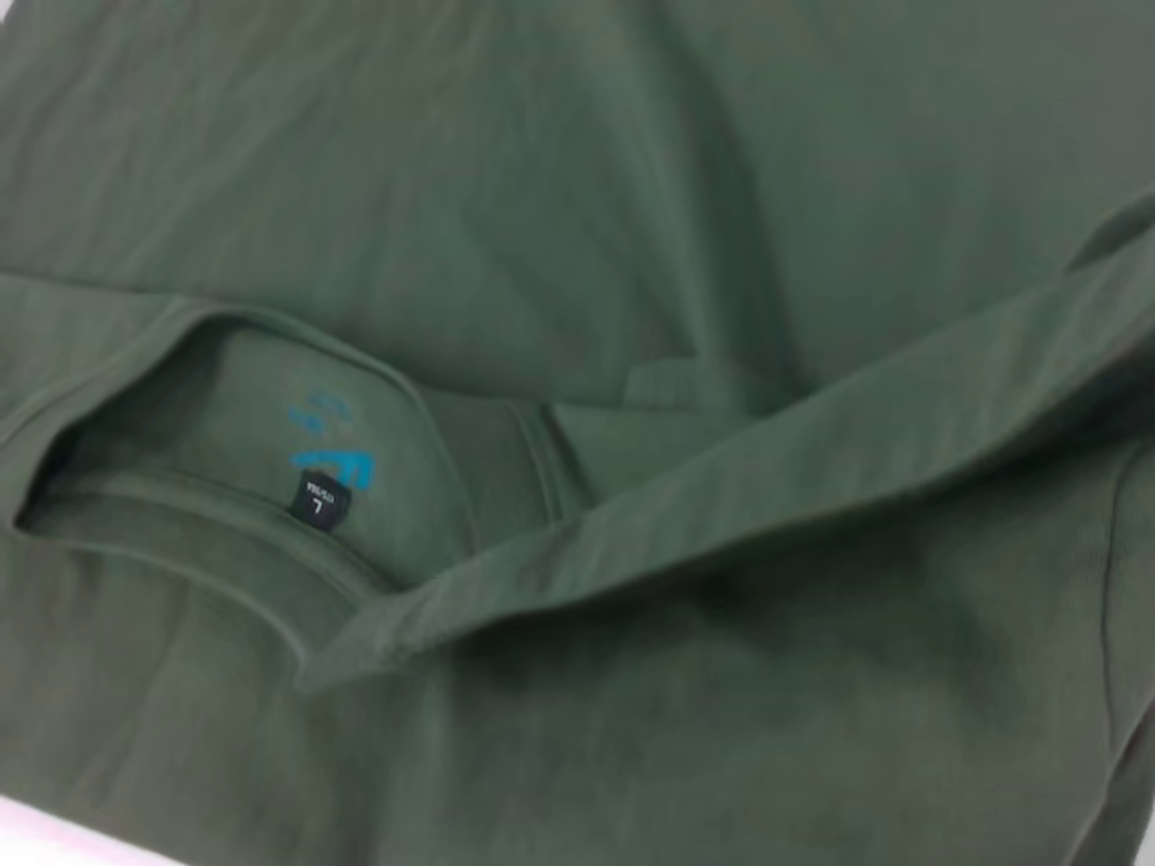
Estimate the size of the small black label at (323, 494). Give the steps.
Actual span ≈ 1.5 cm
Edge pixels: (312, 525), (331, 475)
Span in the image = √((331 - 312)² + (525 - 475)²) = 53 px
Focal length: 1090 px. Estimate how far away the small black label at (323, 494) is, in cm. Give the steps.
Depth = focal length × actual span / span in the image = 1090 × 1.5 / 53 = 30.8 cm
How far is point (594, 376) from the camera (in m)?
0.296
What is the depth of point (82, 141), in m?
0.442
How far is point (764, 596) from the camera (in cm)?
25.8
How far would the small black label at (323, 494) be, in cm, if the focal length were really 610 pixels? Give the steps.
Depth = focal length × actual span / span in the image = 610 × 1.5 / 53 = 17.3 cm
